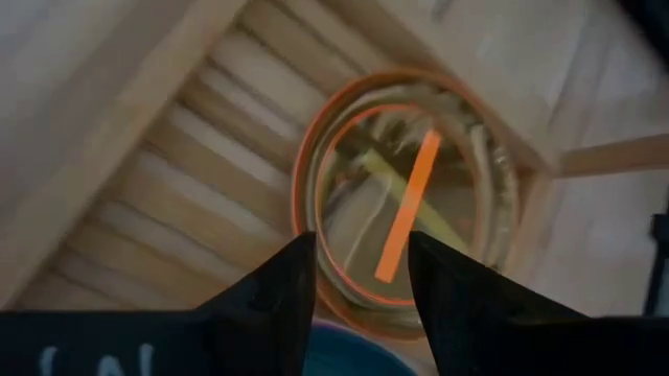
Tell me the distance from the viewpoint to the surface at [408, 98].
20.9 cm
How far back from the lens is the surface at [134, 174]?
15.4 cm
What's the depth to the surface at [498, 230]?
23.5 cm
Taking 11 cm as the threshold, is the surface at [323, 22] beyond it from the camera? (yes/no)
Yes
